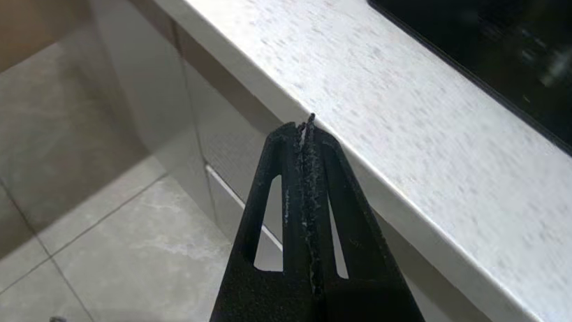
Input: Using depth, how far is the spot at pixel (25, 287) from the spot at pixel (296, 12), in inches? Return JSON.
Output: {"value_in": 40}
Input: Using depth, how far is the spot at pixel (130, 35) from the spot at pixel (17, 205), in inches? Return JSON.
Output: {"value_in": 31}
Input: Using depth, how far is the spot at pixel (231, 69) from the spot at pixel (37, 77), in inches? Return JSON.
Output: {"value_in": 48}
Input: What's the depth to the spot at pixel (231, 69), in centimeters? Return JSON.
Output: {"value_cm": 35}
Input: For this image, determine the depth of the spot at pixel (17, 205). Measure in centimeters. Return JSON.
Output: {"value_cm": 113}
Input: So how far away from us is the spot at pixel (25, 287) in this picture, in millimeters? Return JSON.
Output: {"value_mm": 1035}
